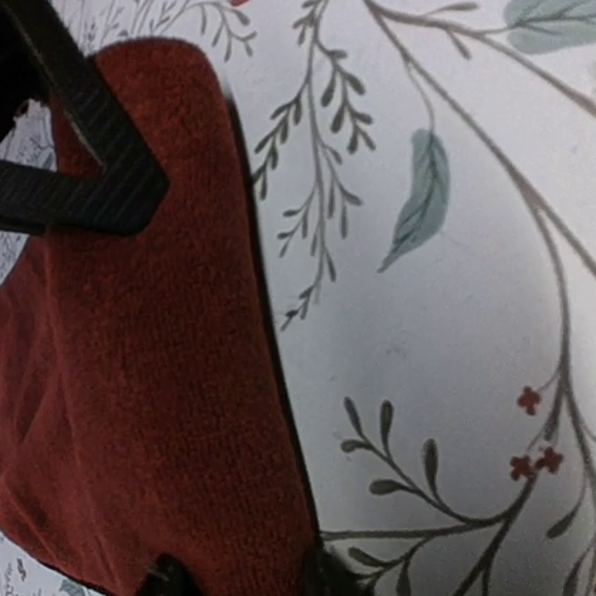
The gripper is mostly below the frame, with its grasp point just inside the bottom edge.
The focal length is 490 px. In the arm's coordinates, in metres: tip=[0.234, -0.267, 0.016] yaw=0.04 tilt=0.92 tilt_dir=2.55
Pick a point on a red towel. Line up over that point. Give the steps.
Red towel: pixel (142, 433)
Where the gripper would land: (246, 572)
Gap right in the picture ≈ -0.015 m
Gap up in the picture ≈ 0.031 m
Picture right, in the arm's axes = (cos(yaw), sin(yaw)) = (cos(0.04), sin(0.04)) = (0.999, 0.040)
Picture up, in the arm's axes = (-sin(yaw), cos(yaw)) = (-0.040, 0.999)
Move = gap right · picture right + gap up · picture up = -0.015 · (0.999, 0.040) + 0.031 · (-0.040, 0.999) = (-0.016, 0.030) m
Goal = tip + move = (0.234, -0.267) + (-0.016, 0.030) = (0.218, -0.237) m
Distance to move = √((-0.016)² + 0.030²) = 0.034 m
Already lined up (within 0.02 m)? 0.034 ≥ 0.02, so no
